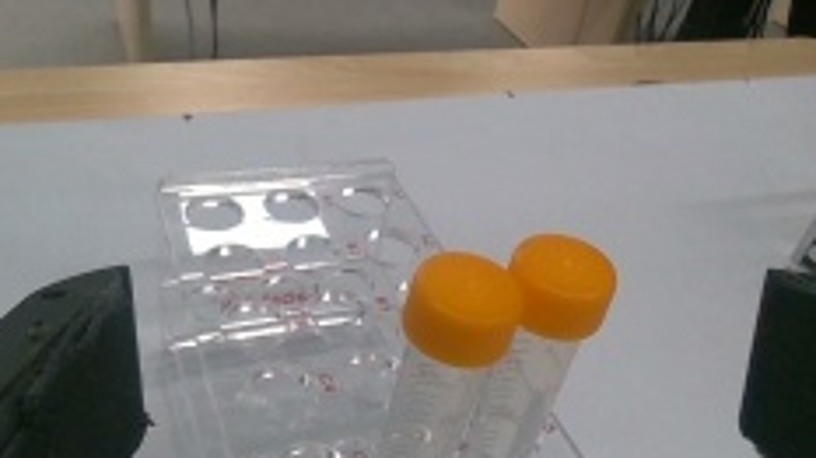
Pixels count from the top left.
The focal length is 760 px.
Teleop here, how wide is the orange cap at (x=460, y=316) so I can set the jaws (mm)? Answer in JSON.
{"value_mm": 20}
